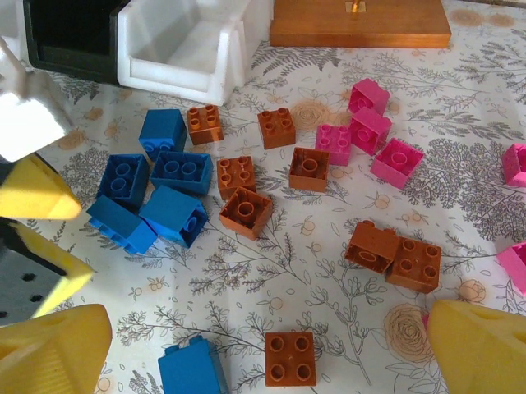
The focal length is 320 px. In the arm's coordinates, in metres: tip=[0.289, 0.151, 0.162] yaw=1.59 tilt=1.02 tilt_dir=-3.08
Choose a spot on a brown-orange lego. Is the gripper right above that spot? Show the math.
Brown-orange lego: at (289, 350)
Spot straight below the gripper: (281, 365)
Gap right in the picture ~ 0.005 m
Gap up in the picture ~ 0.008 m
Picture right, in the arm's axes = (cos(yaw), sin(yaw)) = (cos(1.59), sin(1.59)) = (-0.019, 1.000)
Picture up, in the arm's axes = (-sin(yaw), cos(yaw)) = (-1.000, -0.019)
Move = gap right * picture right + gap up * picture up = 0.005 * (-0.019, 1.000) + 0.008 * (-1.000, -0.019) = (-0.008, 0.005) m
Target = tip + move = (0.289, 0.151) + (-0.008, 0.005) = (0.281, 0.156) m
Length of the move = sqrt((-0.008)**2 + 0.005**2) = 0.009 m
Lined up (within 0.02 m)? 0.009 < 0.02, so yes
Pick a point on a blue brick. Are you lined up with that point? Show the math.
Blue brick: at (116, 222)
Spot straight below the gripper: (281, 365)
Gap right in the picture ~ -0.124 m
Gap up in the picture ~ 0.099 m
Picture right, in the arm's axes = (cos(yaw), sin(yaw)) = (cos(1.59), sin(1.59)) = (-0.019, 1.000)
Picture up, in the arm's axes = (-sin(yaw), cos(yaw)) = (-1.000, -0.019)
Move = gap right * picture right + gap up * picture up = -0.124 * (-0.019, 1.000) + 0.099 * (-1.000, -0.019) = (-0.097, -0.126) m
Target = tip + move = (0.289, 0.151) + (-0.097, -0.126) = (0.192, 0.025) m
Length of the move = sqrt((-0.097)**2 + (-0.126)**2) = 0.159 m
Lined up (within 0.02 m)? 0.159 >= 0.02, so no
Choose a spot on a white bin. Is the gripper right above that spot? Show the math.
White bin: at (189, 49)
Spot straight below the gripper: (281, 365)
Gap right in the picture ~ -0.103 m
Gap up in the picture ~ 0.356 m
Picture right, in the arm's axes = (cos(yaw), sin(yaw)) = (cos(1.59), sin(1.59)) = (-0.019, 1.000)
Picture up, in the arm's axes = (-sin(yaw), cos(yaw)) = (-1.000, -0.019)
Move = gap right * picture right + gap up * picture up = -0.103 * (-0.019, 1.000) + 0.356 * (-1.000, -0.019) = (-0.354, -0.110) m
Target = tip + move = (0.289, 0.151) + (-0.354, -0.110) = (-0.065, 0.041) m
Length of the move = sqrt((-0.354)**2 + (-0.110)**2) = 0.371 m
Lined up (within 0.02 m)? 0.371 >= 0.02, so no
